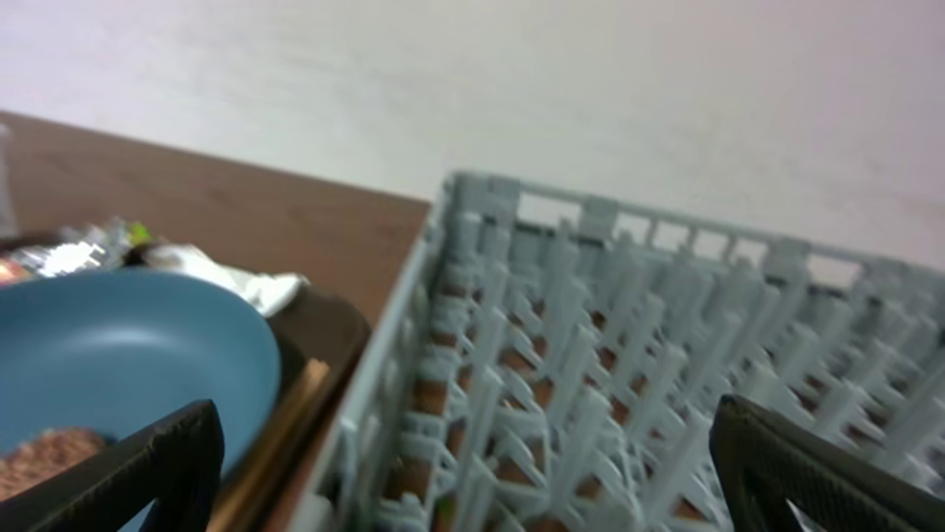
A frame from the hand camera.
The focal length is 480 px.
Prompt: Is 500mm more than the distance from the fingertips to the dark blue plate at (x=129, y=342)?
Response: yes

